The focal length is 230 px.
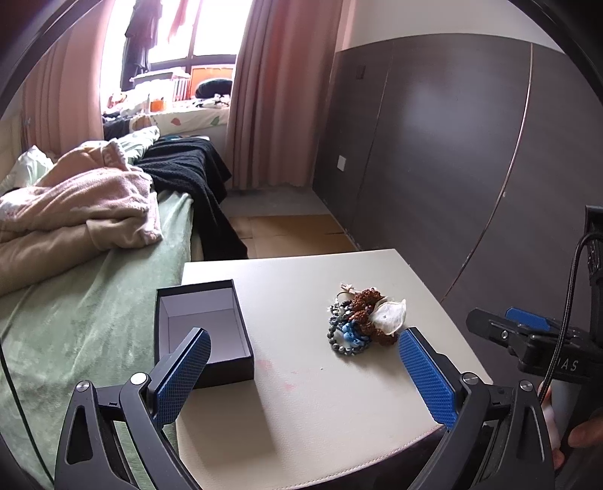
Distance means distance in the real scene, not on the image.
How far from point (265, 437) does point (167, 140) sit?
1431 mm

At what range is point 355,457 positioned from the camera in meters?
0.17

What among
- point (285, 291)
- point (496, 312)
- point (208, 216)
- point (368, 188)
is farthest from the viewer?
point (368, 188)

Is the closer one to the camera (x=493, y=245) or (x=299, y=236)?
(x=493, y=245)

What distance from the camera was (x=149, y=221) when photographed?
413 mm

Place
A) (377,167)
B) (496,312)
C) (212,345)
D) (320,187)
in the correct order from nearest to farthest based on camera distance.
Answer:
(212,345) < (496,312) < (377,167) < (320,187)

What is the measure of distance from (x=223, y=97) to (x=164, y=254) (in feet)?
4.83

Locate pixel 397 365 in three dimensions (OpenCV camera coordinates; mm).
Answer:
(128, 140, 275)

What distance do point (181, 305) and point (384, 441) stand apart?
0.982ft

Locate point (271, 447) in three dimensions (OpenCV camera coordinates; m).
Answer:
(-0.032, 0.188, 0.178)

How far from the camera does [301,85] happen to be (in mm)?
1211

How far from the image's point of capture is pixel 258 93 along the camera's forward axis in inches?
45.84

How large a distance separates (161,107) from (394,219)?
73.87 inches

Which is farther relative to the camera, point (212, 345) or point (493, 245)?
point (493, 245)

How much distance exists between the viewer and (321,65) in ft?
3.66

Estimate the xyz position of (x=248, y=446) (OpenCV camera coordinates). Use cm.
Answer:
(-5.5, 18.6, 17.5)

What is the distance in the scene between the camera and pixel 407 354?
96mm

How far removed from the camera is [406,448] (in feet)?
0.59

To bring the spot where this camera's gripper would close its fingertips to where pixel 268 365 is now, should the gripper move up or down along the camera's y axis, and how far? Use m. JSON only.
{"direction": "down", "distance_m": 0.089}

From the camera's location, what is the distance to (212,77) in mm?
1558

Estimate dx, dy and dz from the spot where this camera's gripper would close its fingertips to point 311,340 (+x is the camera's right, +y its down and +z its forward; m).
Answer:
(0.011, 0.069, 0.165)

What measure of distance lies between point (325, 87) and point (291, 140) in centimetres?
46.7

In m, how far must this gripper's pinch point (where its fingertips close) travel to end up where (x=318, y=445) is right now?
0.17

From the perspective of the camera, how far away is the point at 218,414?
0.643 ft

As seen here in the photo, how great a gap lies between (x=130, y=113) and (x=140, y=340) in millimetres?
2132

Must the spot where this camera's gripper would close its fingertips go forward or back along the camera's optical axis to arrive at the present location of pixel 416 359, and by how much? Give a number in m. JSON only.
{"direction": "back", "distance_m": 0.044}

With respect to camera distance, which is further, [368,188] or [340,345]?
[368,188]
